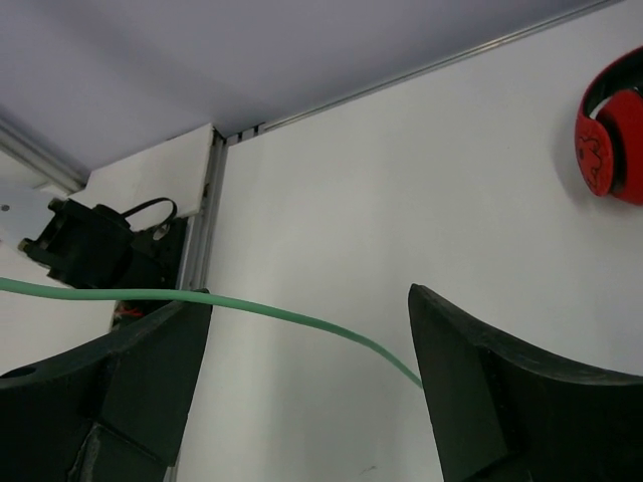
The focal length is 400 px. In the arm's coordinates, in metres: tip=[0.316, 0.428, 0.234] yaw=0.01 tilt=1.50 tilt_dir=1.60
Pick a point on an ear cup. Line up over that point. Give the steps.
Ear cup: pixel (619, 115)
Spot straight below the gripper: (416, 412)
Offset right in the image ≈ 0.184 m
Offset up in the image ≈ 0.158 m
Image right, in the arm's axes = (cos(yaw), sin(yaw)) = (cos(0.01), sin(0.01)) = (1.000, 0.010)
Image up, in the arm's axes = (-sin(yaw), cos(yaw)) = (-0.010, 1.000)
Move = offset right * image right + offset up * image up = 0.184 * (1.000, 0.010) + 0.158 * (-0.010, 1.000) = (0.182, 0.160) m
Target = tip + move = (0.316, 0.428) + (0.182, 0.160) = (0.498, 0.588) m
Distance to move = sqrt(0.182^2 + 0.160^2) = 0.242 m
Lined up already (within 0.02 m)? 0.242 >= 0.02, so no
